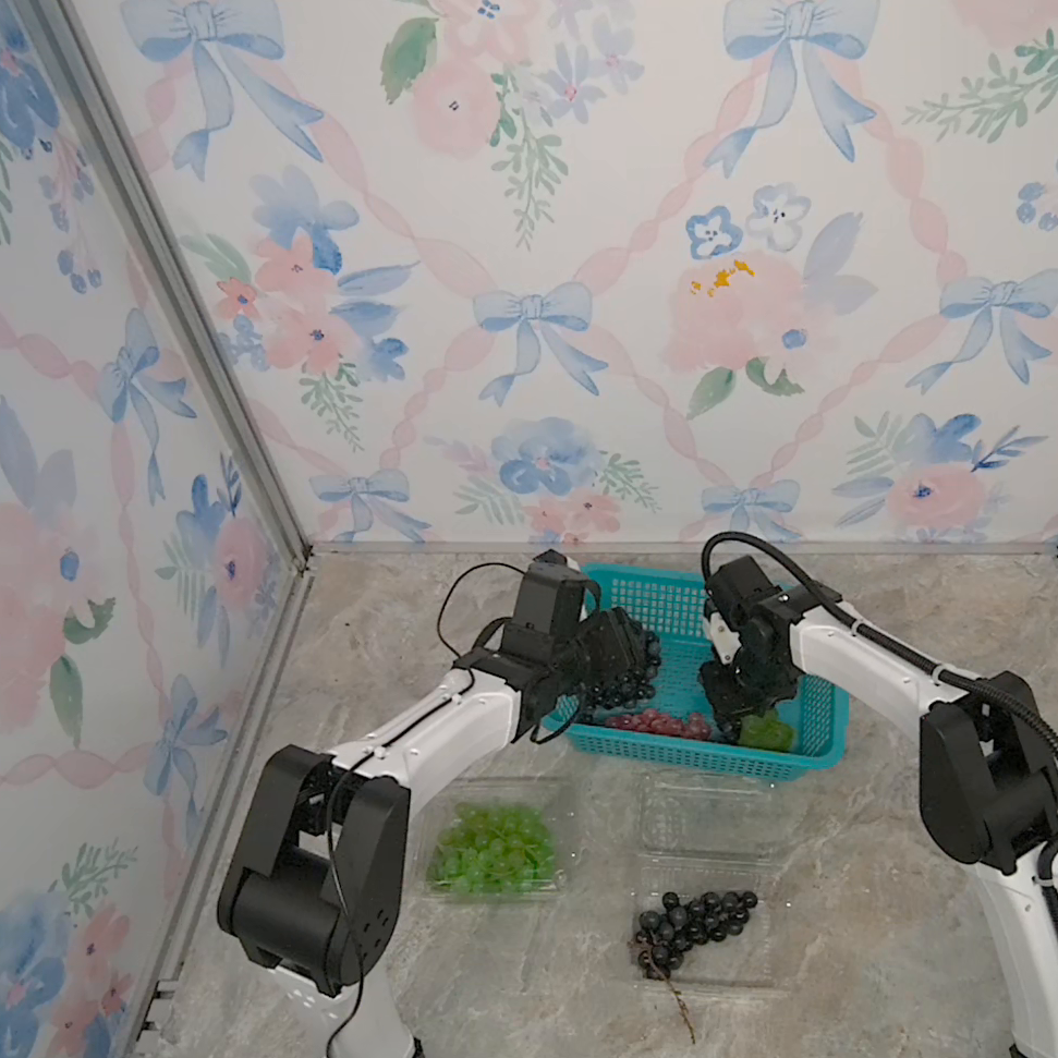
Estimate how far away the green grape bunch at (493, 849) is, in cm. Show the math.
Endpoints: (493, 802), (493, 896)
Real size ≈ 9.7 cm
Size in the image = 896 - 802 = 94 px
Focal length ≈ 810 px
Distance = focal length × real size / size in the image = 810 × 9.7 / 94 = 83.6 cm
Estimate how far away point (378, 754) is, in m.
0.53
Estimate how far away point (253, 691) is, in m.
1.13
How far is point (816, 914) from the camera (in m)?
0.89
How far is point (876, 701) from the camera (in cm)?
68.1
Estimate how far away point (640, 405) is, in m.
1.08
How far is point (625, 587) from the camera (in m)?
1.07
